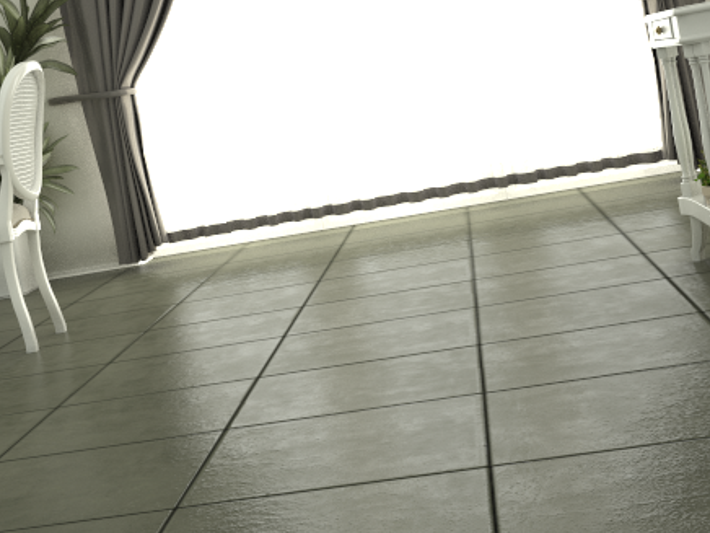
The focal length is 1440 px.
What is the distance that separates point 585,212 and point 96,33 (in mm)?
2659

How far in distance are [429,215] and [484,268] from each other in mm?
2285

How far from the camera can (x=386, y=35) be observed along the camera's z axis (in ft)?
24.2

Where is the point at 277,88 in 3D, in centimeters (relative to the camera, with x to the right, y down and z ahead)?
(-40, -93, 749)

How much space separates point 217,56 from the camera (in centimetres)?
753

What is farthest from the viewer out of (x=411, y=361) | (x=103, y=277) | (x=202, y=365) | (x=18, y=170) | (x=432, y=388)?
(x=103, y=277)

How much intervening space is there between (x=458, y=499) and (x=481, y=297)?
7.15 ft

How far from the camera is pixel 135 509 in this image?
2.89 m

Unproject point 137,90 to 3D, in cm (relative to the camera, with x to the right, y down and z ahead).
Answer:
(-116, -94, 758)

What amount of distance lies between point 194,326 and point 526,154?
110 inches

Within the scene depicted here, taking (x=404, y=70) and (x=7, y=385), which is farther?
(x=404, y=70)

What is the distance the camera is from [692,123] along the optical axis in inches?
283

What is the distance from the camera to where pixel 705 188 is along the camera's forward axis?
4408mm

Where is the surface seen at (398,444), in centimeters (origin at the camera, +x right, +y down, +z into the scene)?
(9, 37, 307)

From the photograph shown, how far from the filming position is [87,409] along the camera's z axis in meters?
3.98

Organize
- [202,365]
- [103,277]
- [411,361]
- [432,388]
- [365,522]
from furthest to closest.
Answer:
[103,277] → [202,365] → [411,361] → [432,388] → [365,522]

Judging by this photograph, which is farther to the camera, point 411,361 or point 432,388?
point 411,361

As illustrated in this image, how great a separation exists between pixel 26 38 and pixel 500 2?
243 centimetres

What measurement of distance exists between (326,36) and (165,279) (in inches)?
63.5

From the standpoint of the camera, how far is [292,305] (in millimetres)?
5294

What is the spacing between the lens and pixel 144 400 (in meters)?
3.99

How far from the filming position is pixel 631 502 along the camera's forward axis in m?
2.46
